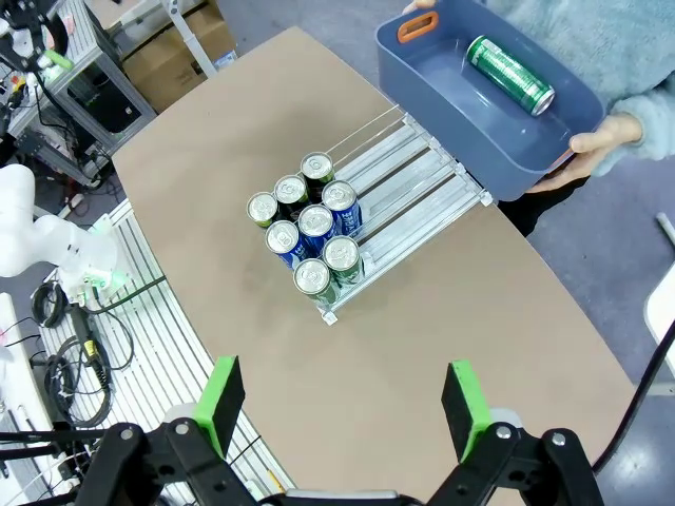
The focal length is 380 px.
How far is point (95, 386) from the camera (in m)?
0.821
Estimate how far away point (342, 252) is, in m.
0.543
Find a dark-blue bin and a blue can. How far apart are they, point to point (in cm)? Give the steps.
Dark-blue bin: pixel (432, 65), depth ≈ 57.7 cm
Blue can: pixel (285, 241), depth ≈ 55.6 cm
Difference across the image ≈ 38.9 cm
Depth difference = 57.7 − 55.6 = 2.1 cm
Distance = √(difference across the image² + depth difference²) = √(38.9² + 2.1²) = 39.0 cm
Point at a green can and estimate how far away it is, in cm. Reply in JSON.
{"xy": [521, 84], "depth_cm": 49.2}
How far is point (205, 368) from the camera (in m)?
0.805
